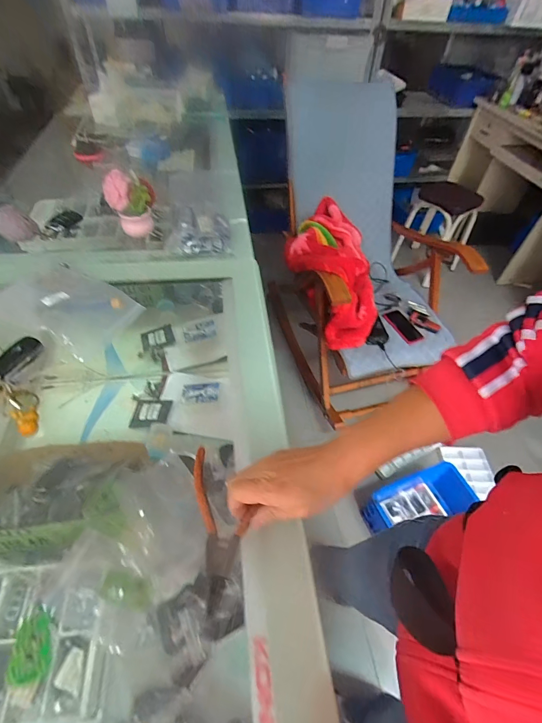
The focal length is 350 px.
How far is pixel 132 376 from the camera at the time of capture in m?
0.794

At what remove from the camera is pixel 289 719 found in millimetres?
270

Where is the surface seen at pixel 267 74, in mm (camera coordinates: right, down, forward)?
(-17, -1247, 1510)

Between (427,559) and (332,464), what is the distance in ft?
0.404

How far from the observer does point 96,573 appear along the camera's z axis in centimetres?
51.3

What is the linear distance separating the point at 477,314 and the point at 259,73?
1.704m

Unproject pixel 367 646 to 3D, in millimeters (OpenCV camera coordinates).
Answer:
(273, 807, 984)

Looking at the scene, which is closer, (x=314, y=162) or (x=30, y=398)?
(x=30, y=398)

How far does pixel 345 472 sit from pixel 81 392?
2.159 ft

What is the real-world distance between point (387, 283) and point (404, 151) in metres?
1.018

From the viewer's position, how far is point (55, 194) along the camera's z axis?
1.095m

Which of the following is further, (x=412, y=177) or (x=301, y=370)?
(x=412, y=177)

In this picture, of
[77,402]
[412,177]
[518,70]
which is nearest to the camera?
[77,402]

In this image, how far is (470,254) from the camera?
113.5cm

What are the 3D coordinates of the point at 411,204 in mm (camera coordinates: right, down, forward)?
(828, -920, 2039)

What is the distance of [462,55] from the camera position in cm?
163.8

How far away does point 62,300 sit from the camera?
19.52 inches

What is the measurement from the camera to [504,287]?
6.423ft

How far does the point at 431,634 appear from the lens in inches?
10.98

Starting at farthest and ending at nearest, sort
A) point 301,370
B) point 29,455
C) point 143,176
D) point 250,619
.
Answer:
point 301,370 → point 143,176 → point 29,455 → point 250,619

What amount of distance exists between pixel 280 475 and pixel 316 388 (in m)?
1.130

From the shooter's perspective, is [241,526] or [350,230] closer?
[241,526]

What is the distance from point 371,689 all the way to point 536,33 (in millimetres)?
2433
